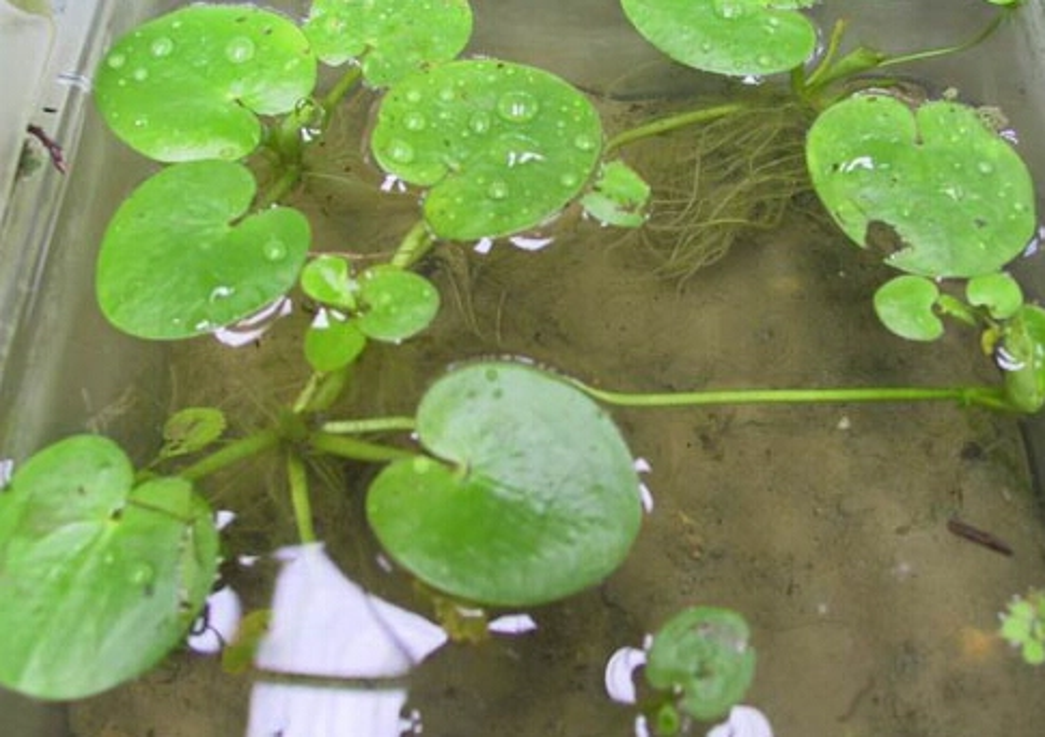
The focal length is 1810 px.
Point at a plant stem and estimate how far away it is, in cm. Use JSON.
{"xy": [800, 397], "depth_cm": 27.9}
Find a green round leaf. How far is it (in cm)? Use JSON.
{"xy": [509, 490], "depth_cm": 25.1}
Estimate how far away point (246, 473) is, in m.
0.275
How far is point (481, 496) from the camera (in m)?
0.252
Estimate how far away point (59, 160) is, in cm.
29.6
